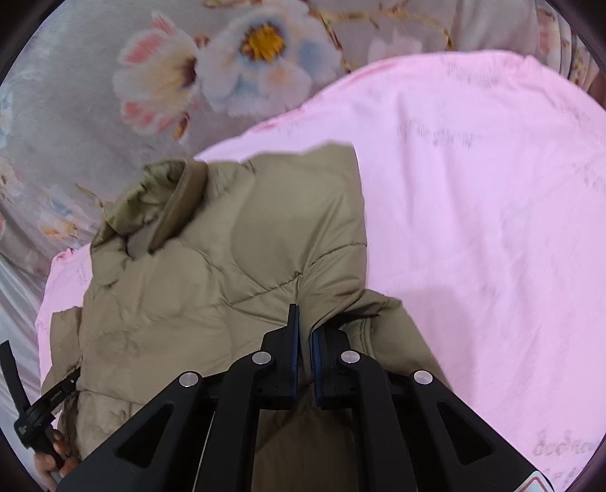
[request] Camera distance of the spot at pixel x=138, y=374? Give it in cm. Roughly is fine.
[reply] 14
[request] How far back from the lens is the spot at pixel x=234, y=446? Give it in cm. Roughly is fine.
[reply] 4
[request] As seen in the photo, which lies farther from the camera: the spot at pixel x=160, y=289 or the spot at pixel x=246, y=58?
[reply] spot at pixel x=246, y=58
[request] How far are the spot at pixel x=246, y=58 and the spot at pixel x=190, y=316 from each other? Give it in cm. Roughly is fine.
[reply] 35
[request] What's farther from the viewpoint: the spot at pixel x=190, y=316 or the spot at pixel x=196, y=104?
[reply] spot at pixel x=196, y=104
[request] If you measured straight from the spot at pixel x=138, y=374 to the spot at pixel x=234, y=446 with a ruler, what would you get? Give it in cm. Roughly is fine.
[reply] 17
